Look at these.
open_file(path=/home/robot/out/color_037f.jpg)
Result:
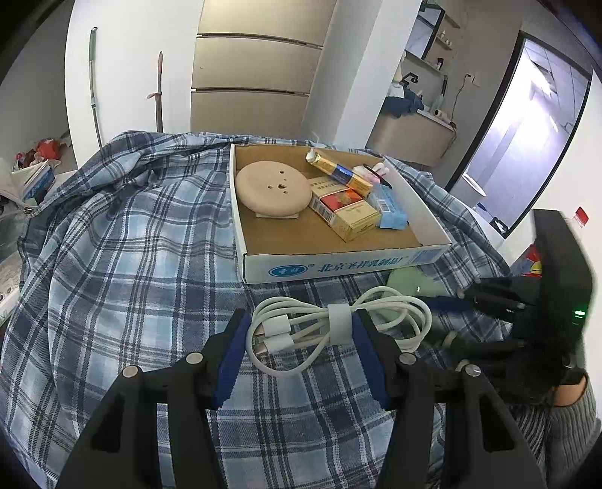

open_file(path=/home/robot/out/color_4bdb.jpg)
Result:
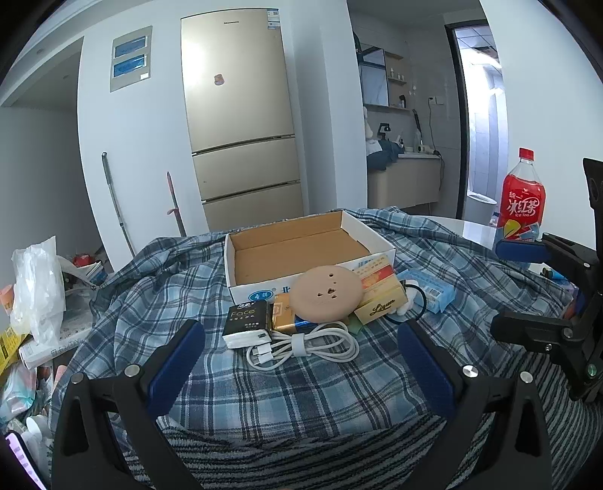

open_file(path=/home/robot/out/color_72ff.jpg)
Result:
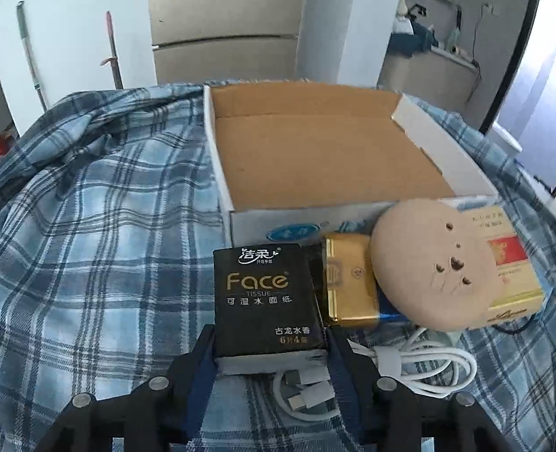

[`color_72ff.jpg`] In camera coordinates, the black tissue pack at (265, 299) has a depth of 120 mm.
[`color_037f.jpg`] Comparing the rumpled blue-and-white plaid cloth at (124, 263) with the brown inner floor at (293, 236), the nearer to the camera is the rumpled blue-and-white plaid cloth.
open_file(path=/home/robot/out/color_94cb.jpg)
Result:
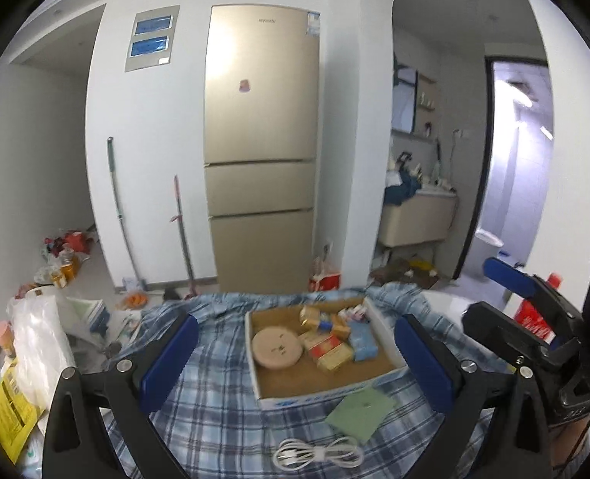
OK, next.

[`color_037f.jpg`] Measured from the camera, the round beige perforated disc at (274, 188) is 230 mm away.
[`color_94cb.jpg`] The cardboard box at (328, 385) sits 322 mm from the camera.
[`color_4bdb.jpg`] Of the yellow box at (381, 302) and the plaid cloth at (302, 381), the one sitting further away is the yellow box.
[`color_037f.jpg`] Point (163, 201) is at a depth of 222 mm.
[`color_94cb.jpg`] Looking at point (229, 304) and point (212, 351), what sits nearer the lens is point (212, 351).
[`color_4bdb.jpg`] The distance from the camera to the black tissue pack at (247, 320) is 237 mm.
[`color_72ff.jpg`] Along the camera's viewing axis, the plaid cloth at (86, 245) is 164 mm out.
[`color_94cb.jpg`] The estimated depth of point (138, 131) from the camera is 1184 mm.
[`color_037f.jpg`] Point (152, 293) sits 162 mm from the camera.
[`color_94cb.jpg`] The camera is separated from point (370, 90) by 1095 mm.
